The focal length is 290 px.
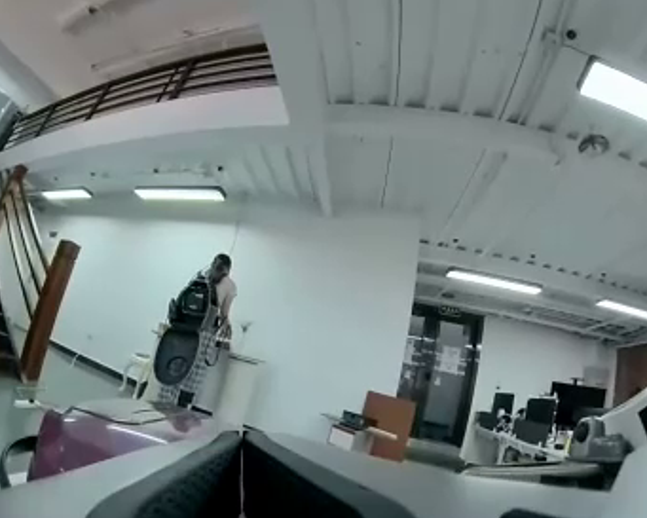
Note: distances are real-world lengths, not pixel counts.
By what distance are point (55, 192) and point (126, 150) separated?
1.98 m

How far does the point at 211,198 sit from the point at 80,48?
20.459ft

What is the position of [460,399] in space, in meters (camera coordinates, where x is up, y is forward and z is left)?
(-2.450, 4.937, -2.613)

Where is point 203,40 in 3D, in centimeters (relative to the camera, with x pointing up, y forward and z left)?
(429.5, 454.5, 198.1)

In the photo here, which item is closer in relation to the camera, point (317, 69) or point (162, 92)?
point (317, 69)

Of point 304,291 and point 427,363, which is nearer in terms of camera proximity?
point 304,291

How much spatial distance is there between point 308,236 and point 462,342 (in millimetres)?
3943

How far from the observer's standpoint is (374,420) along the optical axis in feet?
7.45

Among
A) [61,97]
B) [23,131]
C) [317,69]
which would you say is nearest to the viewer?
[317,69]

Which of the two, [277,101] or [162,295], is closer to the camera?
[277,101]

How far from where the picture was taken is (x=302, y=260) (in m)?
3.00

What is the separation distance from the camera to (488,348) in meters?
5.11

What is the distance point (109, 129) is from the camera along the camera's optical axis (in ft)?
7.45

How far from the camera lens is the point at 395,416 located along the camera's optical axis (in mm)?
2346

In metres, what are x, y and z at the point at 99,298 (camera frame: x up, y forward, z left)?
(-0.486, 2.980, 2.912)

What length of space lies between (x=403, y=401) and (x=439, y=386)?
10.430 ft

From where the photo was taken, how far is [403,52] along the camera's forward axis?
1.59 m

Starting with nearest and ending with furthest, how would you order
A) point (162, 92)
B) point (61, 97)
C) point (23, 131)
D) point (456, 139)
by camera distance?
point (456, 139) → point (162, 92) → point (23, 131) → point (61, 97)

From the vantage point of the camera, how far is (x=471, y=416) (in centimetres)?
470.6

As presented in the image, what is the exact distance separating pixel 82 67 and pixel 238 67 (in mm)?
5637

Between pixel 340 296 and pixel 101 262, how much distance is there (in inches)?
127.44

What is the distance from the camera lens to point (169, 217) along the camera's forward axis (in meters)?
3.33

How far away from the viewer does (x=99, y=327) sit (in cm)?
283.1
